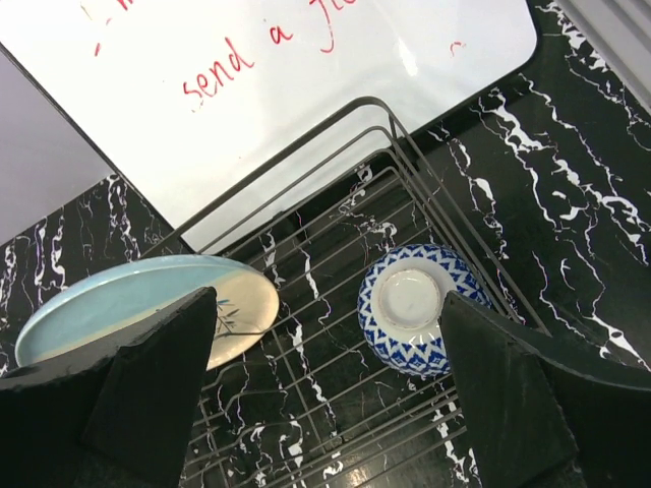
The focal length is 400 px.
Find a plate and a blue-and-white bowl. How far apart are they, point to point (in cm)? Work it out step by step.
Plate: at (155, 287), depth ≈ 29.8 cm
Blue-and-white bowl: at (405, 287), depth ≈ 31.5 cm
Difference across the image ≈ 19.1 cm
Depth difference = 31.5 − 29.8 = 1.7 cm
Total distance = √(difference across the image² + depth difference²) = √(19.1² + 1.7²) = 19.2 cm
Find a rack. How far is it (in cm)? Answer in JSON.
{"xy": [308, 411], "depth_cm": 39.5}
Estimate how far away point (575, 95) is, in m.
0.374
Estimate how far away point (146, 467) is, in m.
0.094
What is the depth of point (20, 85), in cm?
43.1
